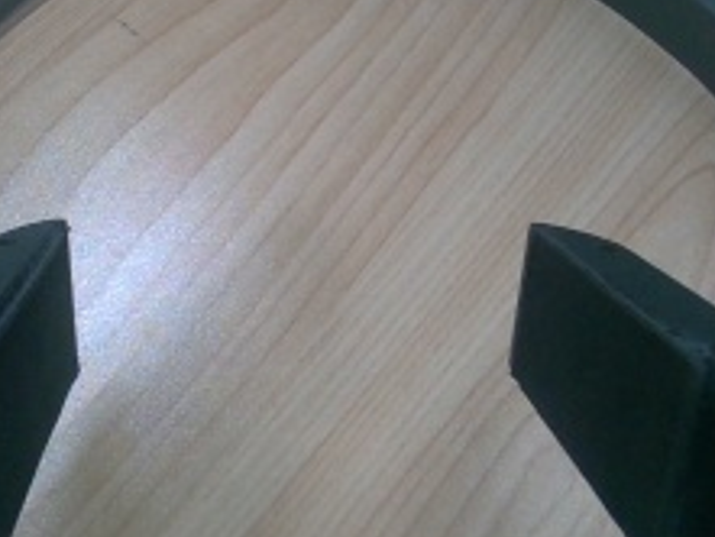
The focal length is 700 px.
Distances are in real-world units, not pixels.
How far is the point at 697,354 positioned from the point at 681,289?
0.049 ft

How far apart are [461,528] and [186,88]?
0.11 m

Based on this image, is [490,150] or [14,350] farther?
[490,150]

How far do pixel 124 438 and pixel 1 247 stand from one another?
6.0 cm

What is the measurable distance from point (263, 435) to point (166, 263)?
42 mm

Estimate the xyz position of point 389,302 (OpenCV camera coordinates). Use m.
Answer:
(0.006, 0.007, 0.160)

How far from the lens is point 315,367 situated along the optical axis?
150mm

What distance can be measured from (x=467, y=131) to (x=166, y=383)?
97mm

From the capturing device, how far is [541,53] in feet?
0.65

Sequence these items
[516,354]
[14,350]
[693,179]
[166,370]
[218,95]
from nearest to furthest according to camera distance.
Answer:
1. [14,350]
2. [516,354]
3. [166,370]
4. [218,95]
5. [693,179]

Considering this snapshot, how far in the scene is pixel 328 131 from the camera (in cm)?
17.1

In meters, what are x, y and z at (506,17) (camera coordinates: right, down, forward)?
(0.040, -0.069, 0.199)

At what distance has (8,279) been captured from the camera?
0.253 feet

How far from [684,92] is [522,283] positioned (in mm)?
122

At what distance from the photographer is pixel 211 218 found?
0.508 ft

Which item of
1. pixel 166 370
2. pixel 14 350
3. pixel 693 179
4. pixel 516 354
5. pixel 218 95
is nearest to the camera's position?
pixel 14 350

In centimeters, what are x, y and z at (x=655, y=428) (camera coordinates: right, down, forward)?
(3.1, 1.7, 8.2)

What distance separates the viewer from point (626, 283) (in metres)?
0.09

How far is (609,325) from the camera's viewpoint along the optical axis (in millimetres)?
89

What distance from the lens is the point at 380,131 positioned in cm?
17.5

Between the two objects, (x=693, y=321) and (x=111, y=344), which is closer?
(x=693, y=321)

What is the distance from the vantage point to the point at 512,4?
20.1 centimetres

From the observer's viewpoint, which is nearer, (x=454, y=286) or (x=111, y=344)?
(x=111, y=344)
